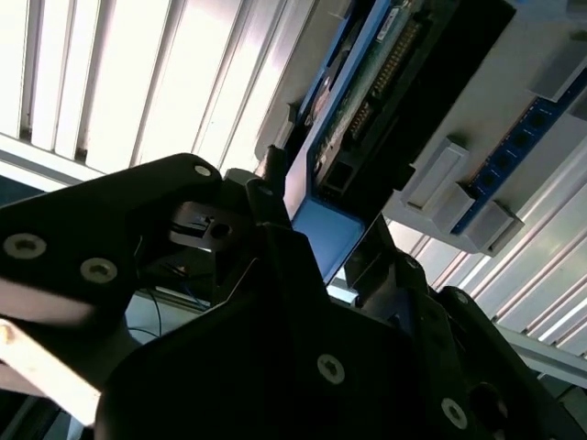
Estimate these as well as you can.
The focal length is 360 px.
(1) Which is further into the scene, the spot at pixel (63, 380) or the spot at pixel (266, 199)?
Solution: The spot at pixel (266, 199).
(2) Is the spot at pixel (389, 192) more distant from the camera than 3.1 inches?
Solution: Yes.
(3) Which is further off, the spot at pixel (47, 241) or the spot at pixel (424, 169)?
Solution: The spot at pixel (424, 169).
